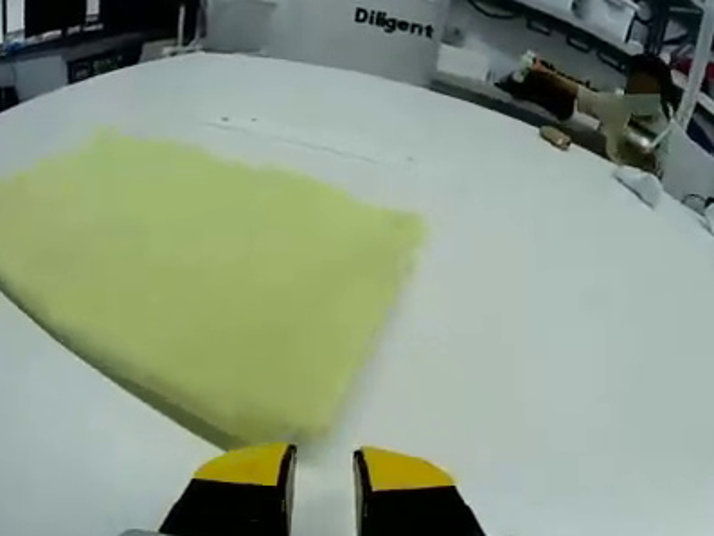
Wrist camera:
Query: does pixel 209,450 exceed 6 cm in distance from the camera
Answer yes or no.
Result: yes
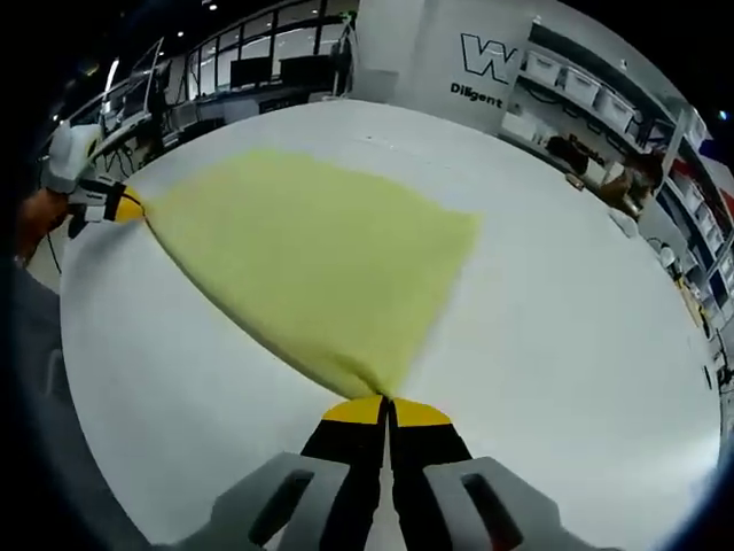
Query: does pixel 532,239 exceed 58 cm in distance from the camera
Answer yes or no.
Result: no
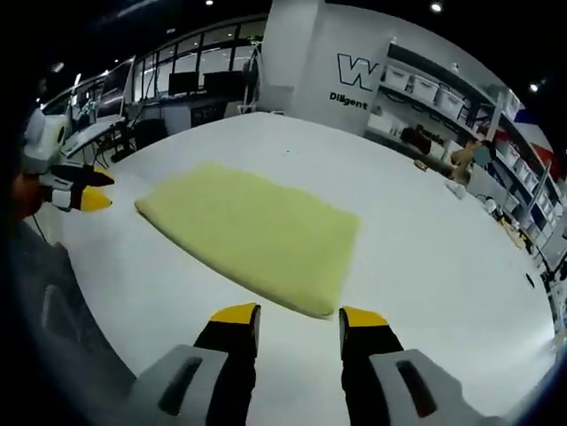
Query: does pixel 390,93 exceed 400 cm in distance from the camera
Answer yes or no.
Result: no
